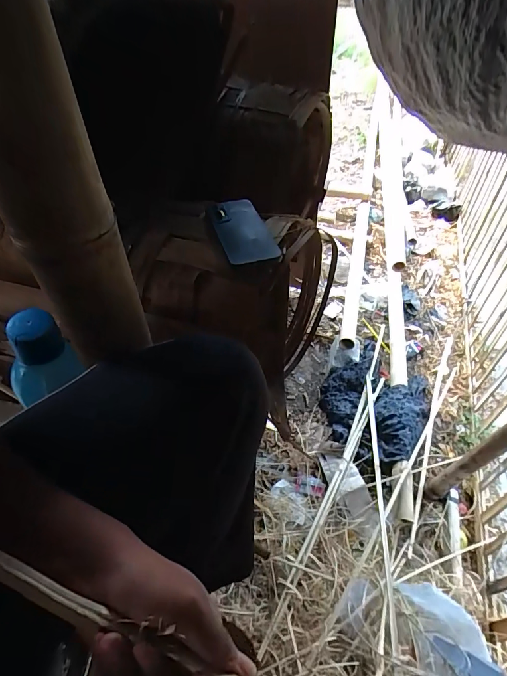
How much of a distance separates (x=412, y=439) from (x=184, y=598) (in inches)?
48.31

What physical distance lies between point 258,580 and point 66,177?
44.66 inches

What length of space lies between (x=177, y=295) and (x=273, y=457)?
96.7 centimetres

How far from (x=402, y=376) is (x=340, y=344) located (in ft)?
1.021

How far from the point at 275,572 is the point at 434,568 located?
45.4cm

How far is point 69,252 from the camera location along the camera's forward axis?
0.303 metres

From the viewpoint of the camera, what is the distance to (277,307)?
0.534 metres

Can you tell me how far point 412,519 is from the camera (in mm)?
1140

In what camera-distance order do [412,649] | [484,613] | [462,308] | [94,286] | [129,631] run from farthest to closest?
[462,308] > [484,613] > [412,649] > [94,286] > [129,631]

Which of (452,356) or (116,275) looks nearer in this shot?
(116,275)

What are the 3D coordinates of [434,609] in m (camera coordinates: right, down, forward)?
(0.460, 0.688, 0.934)

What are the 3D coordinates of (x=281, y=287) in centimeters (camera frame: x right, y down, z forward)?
(4.1, -7.2, 53.4)

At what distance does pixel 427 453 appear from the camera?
135.8 centimetres

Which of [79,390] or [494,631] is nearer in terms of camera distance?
[79,390]

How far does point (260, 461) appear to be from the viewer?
1.338 meters

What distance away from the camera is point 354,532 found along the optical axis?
116.1cm

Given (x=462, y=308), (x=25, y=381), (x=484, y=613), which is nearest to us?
(x=25, y=381)

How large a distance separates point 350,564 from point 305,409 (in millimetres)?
568

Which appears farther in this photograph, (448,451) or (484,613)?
(448,451)

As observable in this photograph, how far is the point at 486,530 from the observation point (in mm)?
1239

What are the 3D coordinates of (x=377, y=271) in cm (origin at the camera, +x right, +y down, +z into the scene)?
(78.4, -42.0, 232.4)

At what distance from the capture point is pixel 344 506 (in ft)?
3.995

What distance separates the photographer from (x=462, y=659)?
84.6 centimetres
